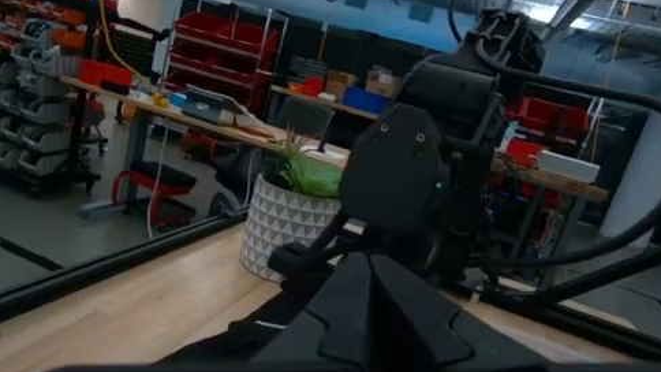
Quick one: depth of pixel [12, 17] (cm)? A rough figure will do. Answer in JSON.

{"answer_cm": 298}

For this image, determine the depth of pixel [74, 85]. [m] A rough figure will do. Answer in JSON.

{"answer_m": 2.74}

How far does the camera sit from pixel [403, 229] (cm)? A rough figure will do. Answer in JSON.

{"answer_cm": 26}

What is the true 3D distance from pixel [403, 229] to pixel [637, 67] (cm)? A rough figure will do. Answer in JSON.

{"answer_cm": 575}

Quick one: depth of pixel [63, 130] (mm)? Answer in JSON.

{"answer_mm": 3052}

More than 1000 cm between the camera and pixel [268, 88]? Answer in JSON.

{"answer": false}

